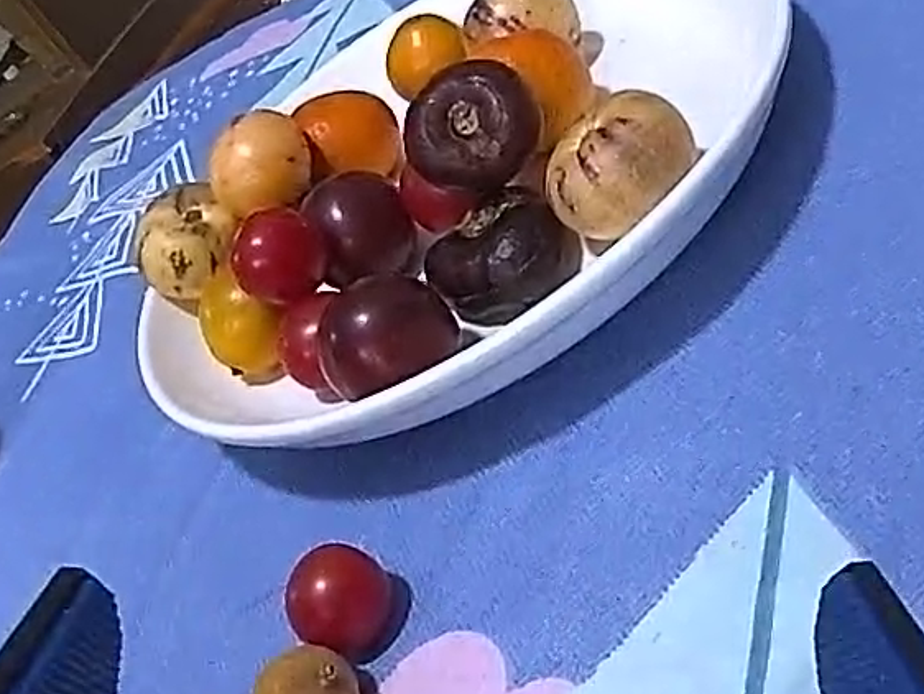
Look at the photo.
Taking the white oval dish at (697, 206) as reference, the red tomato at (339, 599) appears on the left side in the photo.
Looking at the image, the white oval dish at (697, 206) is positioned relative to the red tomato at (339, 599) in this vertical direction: up.
